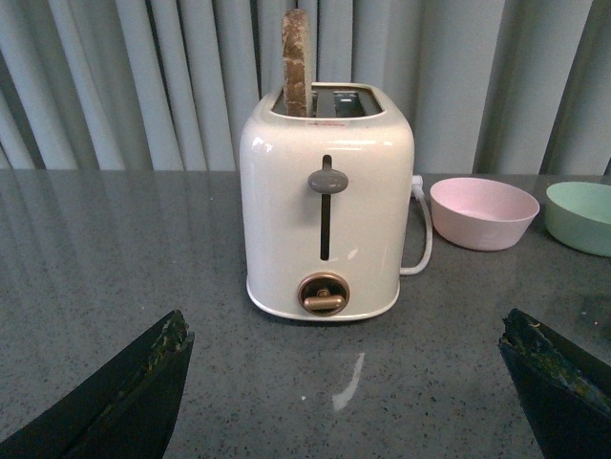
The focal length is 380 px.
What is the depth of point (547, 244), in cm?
42.8
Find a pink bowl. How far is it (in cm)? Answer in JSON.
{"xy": [487, 210], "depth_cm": 47.9}
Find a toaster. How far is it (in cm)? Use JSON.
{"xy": [326, 177], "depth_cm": 22.0}
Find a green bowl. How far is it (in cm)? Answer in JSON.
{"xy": [590, 233], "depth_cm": 39.7}
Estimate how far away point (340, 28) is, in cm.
51.2
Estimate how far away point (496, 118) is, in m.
0.608
